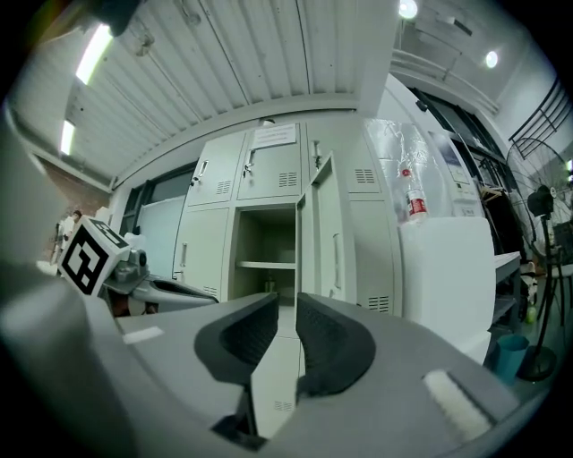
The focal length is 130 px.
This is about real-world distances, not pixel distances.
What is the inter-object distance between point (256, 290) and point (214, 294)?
0.275 meters

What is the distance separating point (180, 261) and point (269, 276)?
47.3 cm

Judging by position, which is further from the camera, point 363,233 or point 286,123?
point 286,123

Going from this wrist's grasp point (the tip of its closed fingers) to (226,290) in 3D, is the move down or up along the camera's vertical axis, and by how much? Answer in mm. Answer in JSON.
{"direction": "down", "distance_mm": 174}

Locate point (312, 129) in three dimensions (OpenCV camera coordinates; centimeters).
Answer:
(11.6, -46.0, 55.0)

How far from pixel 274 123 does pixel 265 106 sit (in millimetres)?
1051

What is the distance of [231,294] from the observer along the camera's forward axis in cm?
43.9

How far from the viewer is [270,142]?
569 millimetres

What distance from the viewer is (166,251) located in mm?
1508

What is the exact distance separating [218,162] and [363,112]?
1.527 metres

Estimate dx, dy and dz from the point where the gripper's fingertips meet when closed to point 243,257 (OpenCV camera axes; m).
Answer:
(-0.181, 0.077, 0.444)

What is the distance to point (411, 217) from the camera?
38.3 cm

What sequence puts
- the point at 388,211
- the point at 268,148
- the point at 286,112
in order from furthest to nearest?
the point at 286,112 > the point at 268,148 > the point at 388,211

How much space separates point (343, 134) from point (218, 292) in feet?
2.723

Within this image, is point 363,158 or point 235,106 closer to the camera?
point 363,158

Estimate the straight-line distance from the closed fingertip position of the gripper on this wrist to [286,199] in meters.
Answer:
0.399

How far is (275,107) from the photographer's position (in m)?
1.200

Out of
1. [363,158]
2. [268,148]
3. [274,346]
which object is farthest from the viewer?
[268,148]

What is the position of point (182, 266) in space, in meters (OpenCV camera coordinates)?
(-0.465, 0.174, 0.490)

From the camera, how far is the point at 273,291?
0.744 metres

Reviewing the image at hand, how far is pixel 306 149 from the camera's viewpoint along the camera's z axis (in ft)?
1.711

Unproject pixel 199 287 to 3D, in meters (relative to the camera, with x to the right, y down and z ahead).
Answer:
(-0.351, 0.241, 0.449)

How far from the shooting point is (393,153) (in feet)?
1.657

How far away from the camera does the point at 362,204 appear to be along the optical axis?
0.422 m

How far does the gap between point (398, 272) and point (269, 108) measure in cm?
179.5

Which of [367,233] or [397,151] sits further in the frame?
[397,151]

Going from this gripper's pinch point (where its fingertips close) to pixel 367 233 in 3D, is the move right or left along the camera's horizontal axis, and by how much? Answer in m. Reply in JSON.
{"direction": "right", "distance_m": 0.260}
